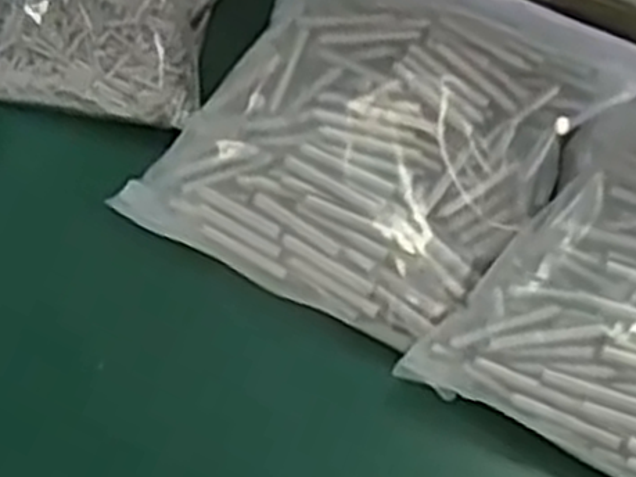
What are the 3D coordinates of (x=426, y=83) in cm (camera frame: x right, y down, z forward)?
(5.0, -7.1, 51.0)

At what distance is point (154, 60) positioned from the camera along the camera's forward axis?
0.56 m

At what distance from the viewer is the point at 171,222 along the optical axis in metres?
0.53

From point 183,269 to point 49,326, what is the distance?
0.07m

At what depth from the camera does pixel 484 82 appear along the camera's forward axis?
1.712 feet

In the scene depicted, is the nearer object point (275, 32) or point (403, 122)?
point (403, 122)

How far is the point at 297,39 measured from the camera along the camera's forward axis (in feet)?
1.78

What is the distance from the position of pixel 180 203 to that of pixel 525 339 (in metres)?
0.18

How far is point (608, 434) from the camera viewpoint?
43.9 centimetres

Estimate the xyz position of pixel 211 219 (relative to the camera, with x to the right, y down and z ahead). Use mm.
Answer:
(-50, -8, 519)

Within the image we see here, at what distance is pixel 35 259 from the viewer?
55.5cm

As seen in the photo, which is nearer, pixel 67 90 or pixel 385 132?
pixel 385 132

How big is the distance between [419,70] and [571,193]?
0.303 ft

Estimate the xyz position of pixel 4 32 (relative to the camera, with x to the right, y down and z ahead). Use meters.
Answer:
(-0.163, -0.106, 0.585)

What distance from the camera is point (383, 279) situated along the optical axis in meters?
0.48

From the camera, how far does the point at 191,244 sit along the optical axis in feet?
1.71

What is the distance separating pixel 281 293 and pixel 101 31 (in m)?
0.17

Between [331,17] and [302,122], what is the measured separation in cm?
7.0

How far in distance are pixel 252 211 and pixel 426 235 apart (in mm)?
82

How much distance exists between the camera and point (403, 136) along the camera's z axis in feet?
1.66
